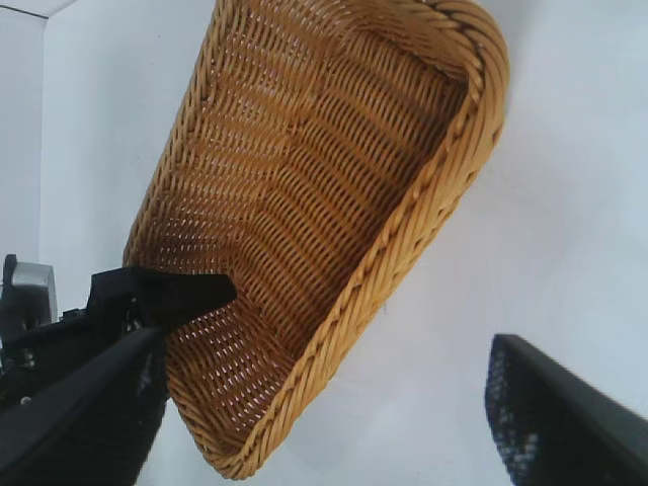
- distance camera to the point at (404, 412): 0.31 m
- sensor-to-point at (311, 431) distance: 0.35 m
- the point at (469, 402)–the point at (404, 412) distance: 0.04 m
- nearest to cam (the point at (469, 402)|the point at (342, 248)): the point at (469, 402)
- d(the point at (408, 309), the point at (359, 115)): 0.12 m
- real distance the point at (311, 431) to the point at (342, 248): 0.13 m
- the point at (129, 458)/the point at (359, 115) farther from lens: the point at (359, 115)
- the point at (408, 309) z-depth: 0.30 m
